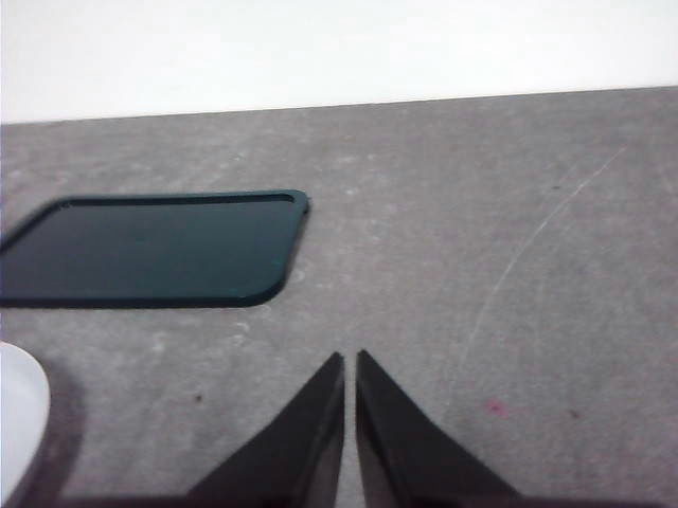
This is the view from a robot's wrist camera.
Compared with the surface at (53, 326), the surface at (505, 83) is farther from the lens by 12.8 in.
Out of the surface at (121, 434) and the flat dark tray located at (148, 248), the one further from the camera is the flat dark tray located at (148, 248).
The surface at (585, 370) appears at a camera distance of 10.3 in.
The image puts the surface at (446, 216) at a depth of 16.1 in.
